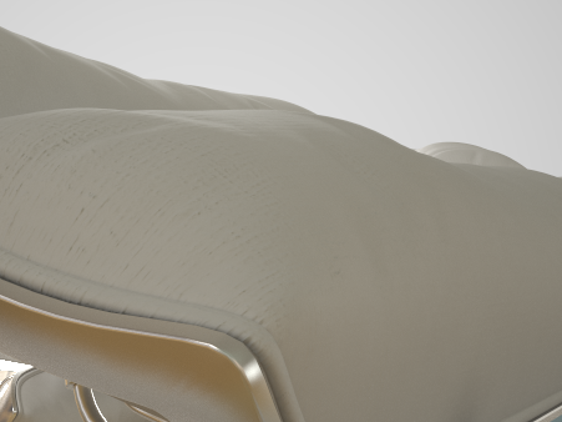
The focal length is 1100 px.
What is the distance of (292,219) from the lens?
23 centimetres

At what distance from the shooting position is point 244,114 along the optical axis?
1.03ft

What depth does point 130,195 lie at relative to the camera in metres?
0.23

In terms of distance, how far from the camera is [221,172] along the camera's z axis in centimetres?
24

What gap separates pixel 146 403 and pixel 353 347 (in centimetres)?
5

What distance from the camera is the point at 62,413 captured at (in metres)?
1.16

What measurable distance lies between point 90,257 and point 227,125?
0.07 meters

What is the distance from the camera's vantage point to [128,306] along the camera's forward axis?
21 cm

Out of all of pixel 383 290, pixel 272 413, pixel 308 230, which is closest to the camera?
pixel 272 413

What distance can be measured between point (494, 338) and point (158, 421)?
0.35 ft

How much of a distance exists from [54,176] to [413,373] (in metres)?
0.10

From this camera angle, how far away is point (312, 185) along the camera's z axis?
0.83 feet

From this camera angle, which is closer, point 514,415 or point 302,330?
point 302,330

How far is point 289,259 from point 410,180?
98 millimetres

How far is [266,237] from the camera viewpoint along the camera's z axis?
221 millimetres

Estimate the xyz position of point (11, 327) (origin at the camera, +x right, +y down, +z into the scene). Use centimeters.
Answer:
(-5, 2, 22)

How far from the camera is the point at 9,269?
223mm

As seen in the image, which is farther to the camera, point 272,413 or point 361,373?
point 361,373

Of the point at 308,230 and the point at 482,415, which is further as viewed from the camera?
the point at 482,415

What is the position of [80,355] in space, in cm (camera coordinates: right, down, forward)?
(-4, 3, 22)

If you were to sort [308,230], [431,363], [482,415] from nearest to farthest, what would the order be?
[308,230] < [431,363] < [482,415]

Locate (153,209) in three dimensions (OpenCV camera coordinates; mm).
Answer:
(-26, 0, 224)

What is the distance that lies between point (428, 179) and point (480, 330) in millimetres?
46
